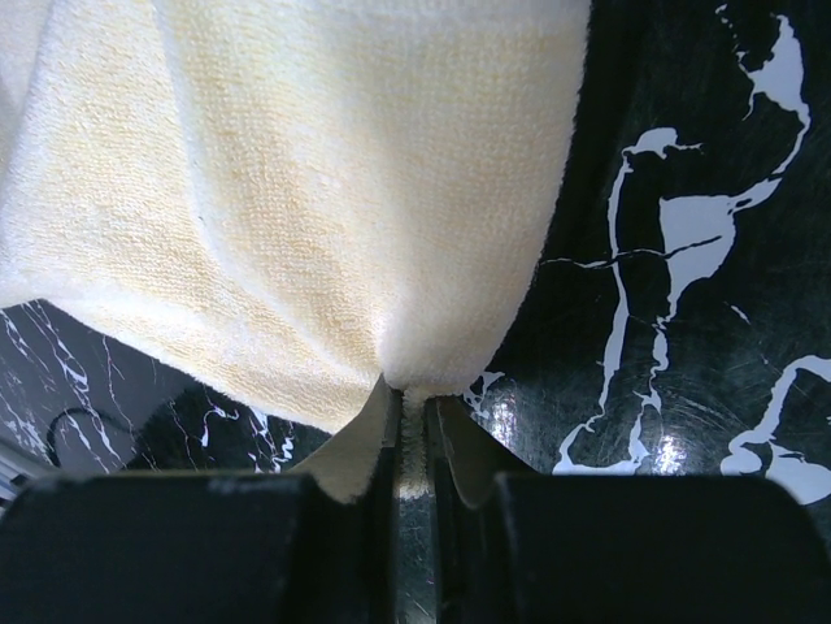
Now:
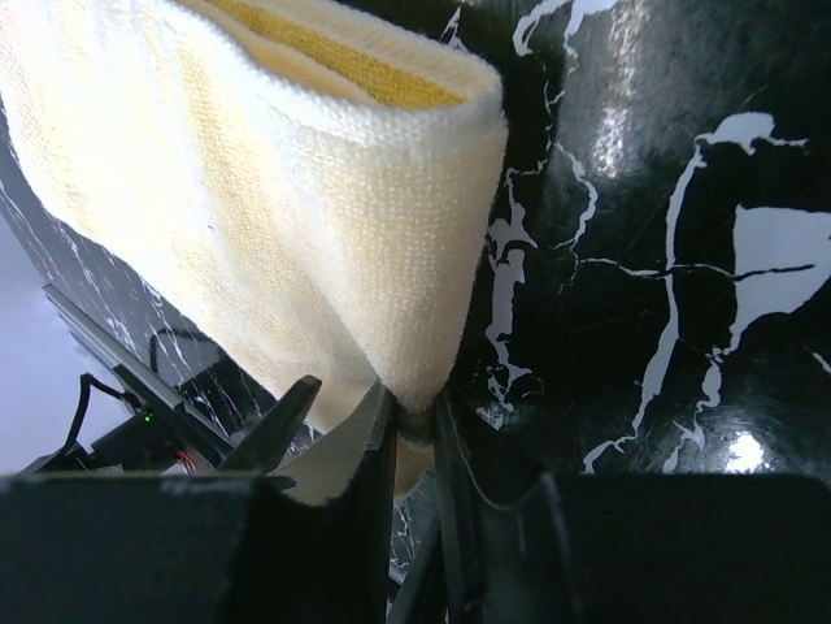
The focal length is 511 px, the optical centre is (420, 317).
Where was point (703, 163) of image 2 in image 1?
[630, 169]
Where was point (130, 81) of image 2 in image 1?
[85, 151]
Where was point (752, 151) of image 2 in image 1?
[664, 156]
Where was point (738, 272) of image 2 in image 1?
[667, 251]
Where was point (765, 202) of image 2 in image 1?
[679, 193]
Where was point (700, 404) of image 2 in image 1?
[653, 370]
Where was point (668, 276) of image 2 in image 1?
[614, 263]
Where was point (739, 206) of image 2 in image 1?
[661, 198]
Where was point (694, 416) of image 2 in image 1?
[649, 382]
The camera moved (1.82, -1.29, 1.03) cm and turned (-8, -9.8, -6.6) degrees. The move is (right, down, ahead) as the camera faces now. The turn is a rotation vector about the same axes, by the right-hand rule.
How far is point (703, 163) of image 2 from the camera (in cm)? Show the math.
In image 1: (630, 169)
Lens distortion: small
Without the rotation = (630, 169) rotated by (8, 9.8, 6.6) degrees = (779, 104)
Parallax in x = 779 - 703 = 76 px
Pixels from centre = 779 - 420 = 359 px
Depth = (focal length * move right - pixels from centre * move ahead) / parallax = (511 * 1.82 - 359 * 1.03) / 76 = (930.02 - 369.77) / 76 = 560.25 / 76 = 7.4 cm
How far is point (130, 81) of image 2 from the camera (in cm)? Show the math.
In image 1: (85, 151)
Lens distortion: small
Without the rotation = (85, 151) rotated by (8, 9.8, 6.6) degrees = (207, 55)
Parallax in x = 207 - 130 = 77 px
Pixels from centre = 207 - 420 = -213 px
Depth = (focal length * move right - pixels from centre * move ahead) / parallax = (511 * 1.82 - (-213) * 1.03) / 77 = (930.02 - (-219.39)) / 77 = 1149.41 / 77 = 14.9 cm
